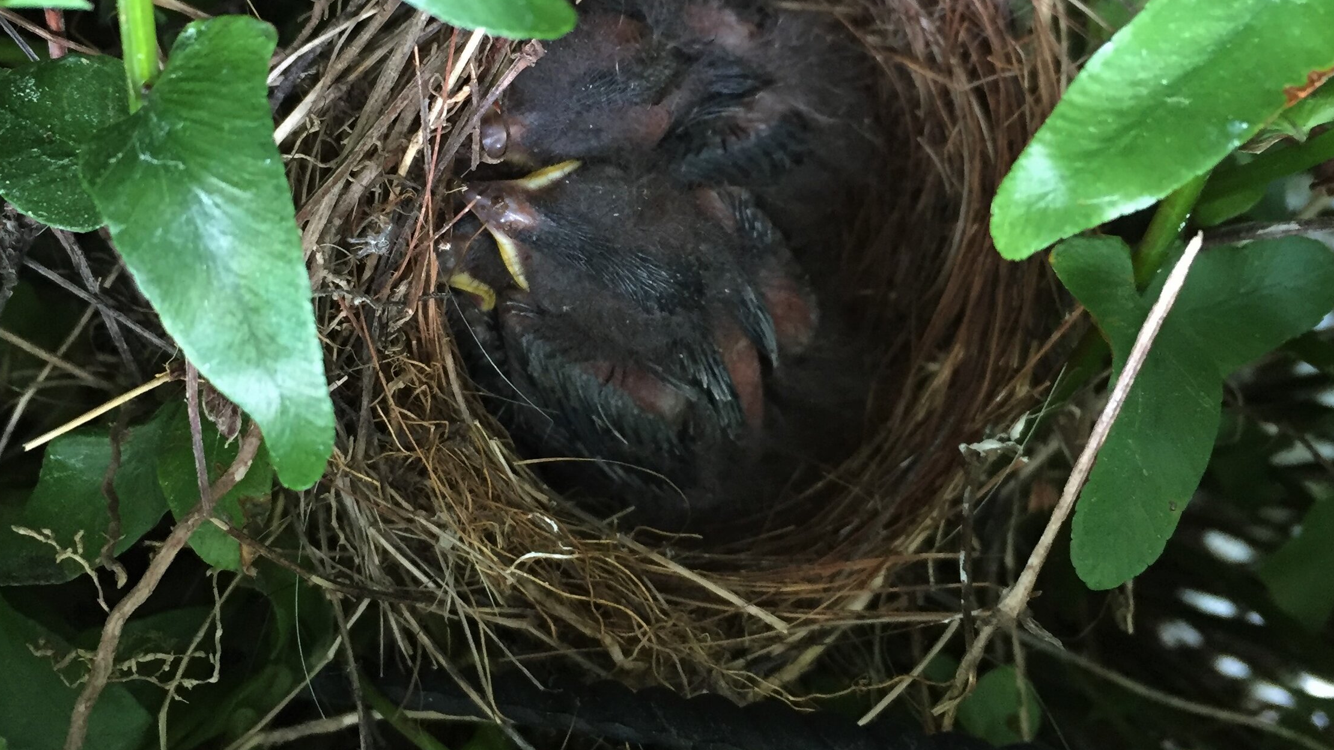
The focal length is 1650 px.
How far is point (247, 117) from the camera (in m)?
0.149
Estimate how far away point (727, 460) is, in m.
0.246
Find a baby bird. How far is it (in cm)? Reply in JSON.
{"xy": [694, 81], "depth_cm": 24.9}
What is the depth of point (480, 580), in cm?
21.5
